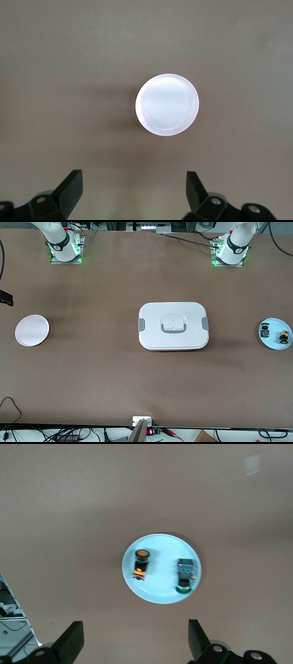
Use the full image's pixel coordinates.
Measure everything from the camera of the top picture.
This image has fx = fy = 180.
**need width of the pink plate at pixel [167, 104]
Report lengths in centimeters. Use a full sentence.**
The physical width of the pink plate at pixel [167, 104] comes out to 18.6 cm.

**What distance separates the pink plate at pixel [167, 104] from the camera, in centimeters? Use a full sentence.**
From the viewpoint of this photo, the pink plate at pixel [167, 104] is 53.0 cm away.

